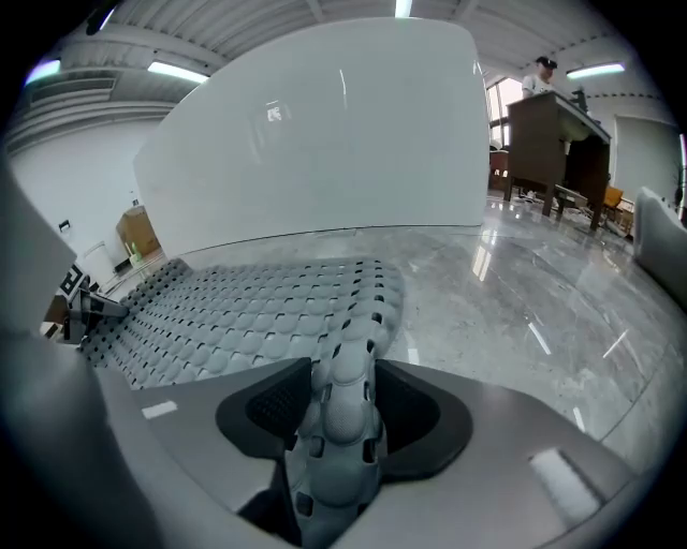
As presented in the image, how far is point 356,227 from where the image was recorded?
0.396 m

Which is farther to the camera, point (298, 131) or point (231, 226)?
point (231, 226)

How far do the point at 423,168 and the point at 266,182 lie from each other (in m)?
0.376

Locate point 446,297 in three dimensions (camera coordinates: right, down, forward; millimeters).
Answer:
(110, 24, 160)

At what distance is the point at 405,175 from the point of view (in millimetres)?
312

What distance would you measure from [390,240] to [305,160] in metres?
0.267

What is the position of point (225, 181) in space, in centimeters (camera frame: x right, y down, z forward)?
(-33.8, -26.8, 35.9)

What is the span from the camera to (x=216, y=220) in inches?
16.92

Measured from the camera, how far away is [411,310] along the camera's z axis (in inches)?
6.08

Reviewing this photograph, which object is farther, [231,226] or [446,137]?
[231,226]

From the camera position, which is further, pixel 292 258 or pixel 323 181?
pixel 323 181

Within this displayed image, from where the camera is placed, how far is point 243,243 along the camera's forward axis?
0.440 metres

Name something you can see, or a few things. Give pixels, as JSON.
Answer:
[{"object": "dark desk", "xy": [553, 141]}, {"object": "mat", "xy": [349, 365]}]

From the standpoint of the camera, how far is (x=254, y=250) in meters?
0.366

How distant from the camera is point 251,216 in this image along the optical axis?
411 millimetres

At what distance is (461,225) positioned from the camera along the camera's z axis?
0.351m

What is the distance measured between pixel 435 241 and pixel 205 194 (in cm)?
64.8

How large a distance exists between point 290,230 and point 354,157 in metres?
0.246
